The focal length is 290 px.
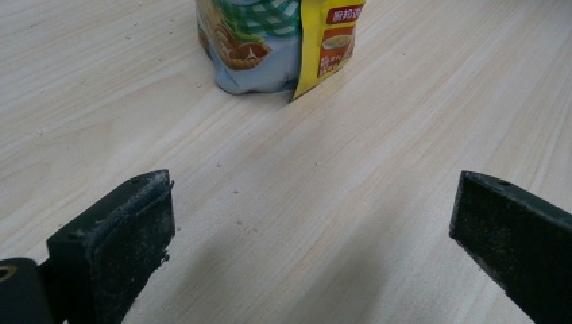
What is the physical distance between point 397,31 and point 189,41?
13.2cm

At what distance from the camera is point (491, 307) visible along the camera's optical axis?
0.370ft

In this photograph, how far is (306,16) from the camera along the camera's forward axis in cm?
11.1

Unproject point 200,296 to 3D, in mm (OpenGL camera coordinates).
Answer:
(-32, -49, -107)

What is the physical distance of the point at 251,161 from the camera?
136 millimetres

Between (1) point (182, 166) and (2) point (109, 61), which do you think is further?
(2) point (109, 61)

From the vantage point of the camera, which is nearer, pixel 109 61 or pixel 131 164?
pixel 131 164

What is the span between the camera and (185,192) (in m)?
0.13

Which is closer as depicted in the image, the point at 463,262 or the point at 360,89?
the point at 463,262

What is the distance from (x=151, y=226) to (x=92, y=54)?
138 millimetres

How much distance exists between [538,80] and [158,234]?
22.6 centimetres

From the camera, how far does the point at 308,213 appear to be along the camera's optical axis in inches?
4.96

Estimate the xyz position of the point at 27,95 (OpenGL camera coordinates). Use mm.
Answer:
(-130, 34, -146)

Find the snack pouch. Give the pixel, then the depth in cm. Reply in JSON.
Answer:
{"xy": [270, 41], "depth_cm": 11.7}

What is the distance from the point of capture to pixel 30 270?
0.05 meters

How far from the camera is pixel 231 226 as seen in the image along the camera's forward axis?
121mm

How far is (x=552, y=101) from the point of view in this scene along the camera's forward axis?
6.72 inches

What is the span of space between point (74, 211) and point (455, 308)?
15.6 centimetres
